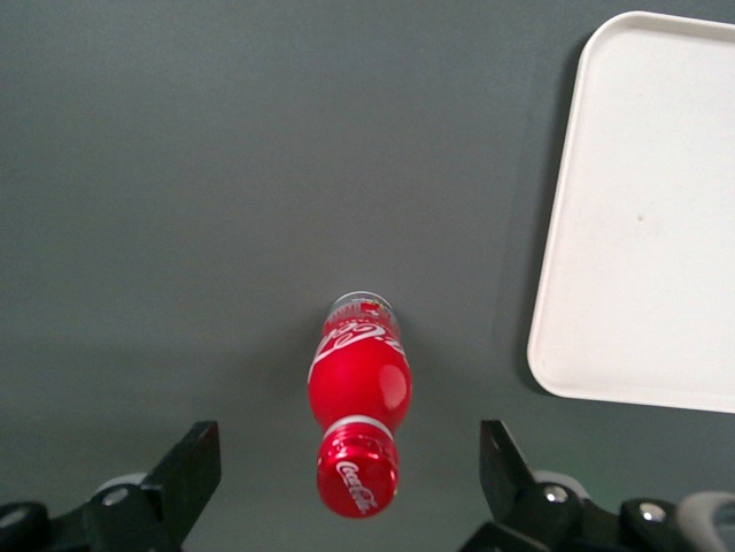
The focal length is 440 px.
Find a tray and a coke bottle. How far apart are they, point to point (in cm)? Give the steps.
Tray: pixel (634, 324), depth ≈ 33.2 cm
Coke bottle: pixel (358, 373), depth ≈ 19.4 cm
Gap in the image plane ≈ 20.4 cm
Depth gap = 33.2 - 19.4 = 13.8 cm
Straight-line distance = √(gap in the image plane² + depth gap²) = √(20.4² + 13.8²) = 24.6 cm
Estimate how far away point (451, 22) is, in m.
0.286
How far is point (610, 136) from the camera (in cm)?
30.6
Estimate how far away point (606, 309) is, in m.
0.329
